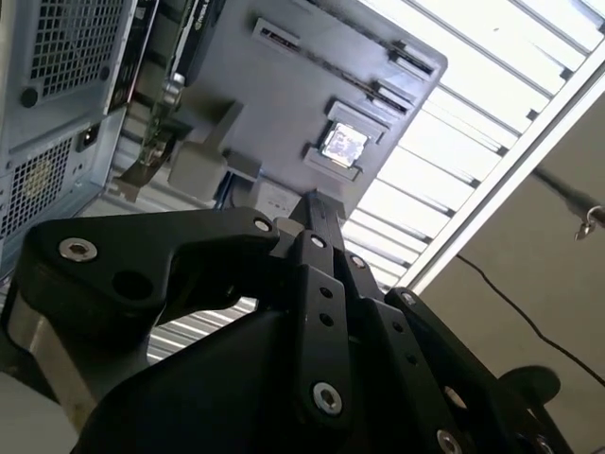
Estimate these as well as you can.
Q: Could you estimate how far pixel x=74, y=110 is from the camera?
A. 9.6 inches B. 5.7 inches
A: A.
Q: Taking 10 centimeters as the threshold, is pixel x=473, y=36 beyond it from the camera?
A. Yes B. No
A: A.
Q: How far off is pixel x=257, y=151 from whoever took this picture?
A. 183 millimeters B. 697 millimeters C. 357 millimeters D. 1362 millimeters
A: C.
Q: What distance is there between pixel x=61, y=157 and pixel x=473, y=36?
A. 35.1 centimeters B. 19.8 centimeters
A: A.
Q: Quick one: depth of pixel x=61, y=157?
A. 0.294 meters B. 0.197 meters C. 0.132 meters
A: A.
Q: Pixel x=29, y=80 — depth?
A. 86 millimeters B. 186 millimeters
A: B.
